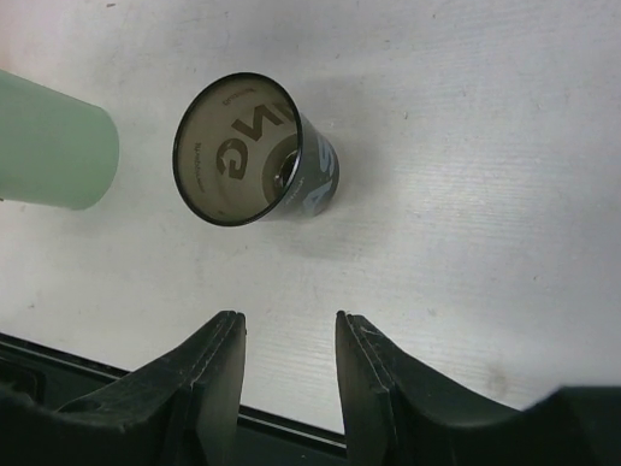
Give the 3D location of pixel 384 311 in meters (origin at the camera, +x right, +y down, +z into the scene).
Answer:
(0.050, 0.053, 0.321)

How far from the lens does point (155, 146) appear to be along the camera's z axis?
0.42 m

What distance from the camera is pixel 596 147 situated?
274mm

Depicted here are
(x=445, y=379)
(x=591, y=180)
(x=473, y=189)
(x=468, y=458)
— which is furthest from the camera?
(x=473, y=189)

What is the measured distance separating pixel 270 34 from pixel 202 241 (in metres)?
0.17

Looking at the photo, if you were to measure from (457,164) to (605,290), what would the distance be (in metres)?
0.11

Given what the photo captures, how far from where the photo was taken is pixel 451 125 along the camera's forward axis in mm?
310

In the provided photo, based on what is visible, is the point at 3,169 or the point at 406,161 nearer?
the point at 406,161

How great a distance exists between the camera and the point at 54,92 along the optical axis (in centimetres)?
40.1

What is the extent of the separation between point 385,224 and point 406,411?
0.26 meters

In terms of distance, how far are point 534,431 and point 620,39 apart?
31.0 cm

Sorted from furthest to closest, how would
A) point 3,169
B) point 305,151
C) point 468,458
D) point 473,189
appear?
point 3,169 > point 473,189 > point 305,151 > point 468,458

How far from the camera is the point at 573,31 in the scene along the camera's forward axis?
0.930 feet

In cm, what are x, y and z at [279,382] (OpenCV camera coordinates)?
(-2.3, 11.1, 35.1)

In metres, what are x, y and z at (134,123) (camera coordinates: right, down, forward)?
(-0.163, -0.101, 0.433)

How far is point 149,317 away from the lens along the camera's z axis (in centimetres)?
40.9

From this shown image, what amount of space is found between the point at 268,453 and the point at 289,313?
0.11 m

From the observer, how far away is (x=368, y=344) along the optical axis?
10.8 centimetres

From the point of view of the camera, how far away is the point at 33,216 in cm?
48.8

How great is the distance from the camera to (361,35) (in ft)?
1.12

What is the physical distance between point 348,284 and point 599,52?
0.20 m
